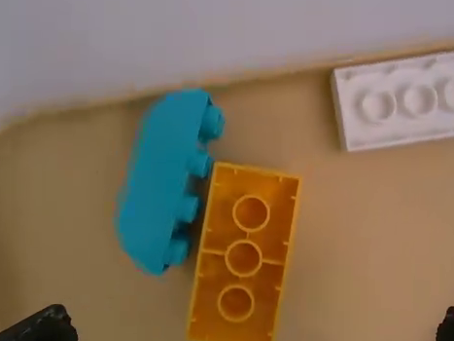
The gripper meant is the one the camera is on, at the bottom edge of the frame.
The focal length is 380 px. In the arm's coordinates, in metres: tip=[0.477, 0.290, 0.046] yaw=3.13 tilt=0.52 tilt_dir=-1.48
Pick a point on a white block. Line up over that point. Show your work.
White block: pixel (436, 95)
Going straight down, the gripper lands at: (261, 291)
Gap right in the picture ≈ 0.069 m
Gap up in the picture ≈ 0.074 m
Picture right, in the arm's axes = (cos(yaw), sin(yaw)) = (cos(3.13), sin(3.13)) = (-1.000, 0.012)
Picture up, in the arm's axes = (-sin(yaw), cos(yaw)) = (-0.012, -1.000)
Move = gap right · picture right + gap up · picture up = 0.069 · (-1.000, 0.012) + 0.074 · (-0.012, -1.000) = (-0.070, -0.073) m
Target = tip + move = (0.477, 0.290) + (-0.070, -0.073) = (0.407, 0.217) m
Length of the move = √((-0.070)² + (-0.073)²) = 0.101 m
Lined up before the move (within 0.02 m)? 0.101 ≥ 0.02, so no
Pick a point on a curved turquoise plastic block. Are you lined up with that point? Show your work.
Curved turquoise plastic block: pixel (158, 203)
Going straight down, the gripper lands at: (261, 291)
Gap right in the picture ≈ -0.033 m
Gap up in the picture ≈ 0.033 m
Picture right, in the arm's axes = (cos(yaw), sin(yaw)) = (cos(3.13), sin(3.13)) = (-1.000, 0.012)
Picture up, in the arm's axes = (-sin(yaw), cos(yaw)) = (-0.012, -1.000)
Move = gap right · picture right + gap up · picture up = -0.033 · (-1.000, 0.012) + 0.033 · (-0.012, -1.000) = (0.033, -0.033) m
Target = tip + move = (0.477, 0.290) + (0.033, -0.033) = (0.510, 0.257) m
Length of the move = √(0.033² + (-0.033)²) = 0.047 m
Lined up (within 0.02 m)? 0.047 ≥ 0.02, so no
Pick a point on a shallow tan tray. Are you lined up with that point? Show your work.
Shallow tan tray: pixel (420, 229)
Going straight down, the gripper lands at: (261, 291)
Gap right in the picture ≈ 0.067 m
Gap up in the picture ≈ 0.022 m
Picture right, in the arm's axes = (cos(yaw), sin(yaw)) = (cos(3.13), sin(3.13)) = (-1.000, 0.012)
Picture up, in the arm's axes = (-sin(yaw), cos(yaw)) = (-0.012, -1.000)
Move = gap right · picture right + gap up · picture up = 0.067 · (-1.000, 0.012) + 0.022 · (-0.012, -1.000) = (-0.067, -0.021) m
Target = tip + move = (0.477, 0.290) + (-0.067, -0.021) = (0.410, 0.269) m
Length of the move = √((-0.067)² + (-0.021)²) = 0.070 m
Lined up (within 0.02 m)? 0.070 ≥ 0.02, so no
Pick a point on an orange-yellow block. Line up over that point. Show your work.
Orange-yellow block: pixel (251, 209)
Going straight down, the gripper lands at: (261, 291)
Gap right in the picture ≈ -0.003 m
Gap up in the picture ≈ 0.030 m
Picture right, in the arm's axes = (cos(yaw), sin(yaw)) = (cos(3.13), sin(3.13)) = (-1.000, 0.012)
Picture up, in the arm's axes = (-sin(yaw), cos(yaw)) = (-0.012, -1.000)
Move = gap right · picture right + gap up · picture up = -0.003 · (-1.000, 0.012) + 0.030 · (-0.012, -1.000) = (0.003, -0.030) m
Target = tip + move = (0.477, 0.290) + (0.003, -0.030) = (0.480, 0.260) m
Length of the move = √(0.003² + (-0.030)²) = 0.030 m
Lined up before the move (within 0.02 m)? 0.030 ≥ 0.02, so no
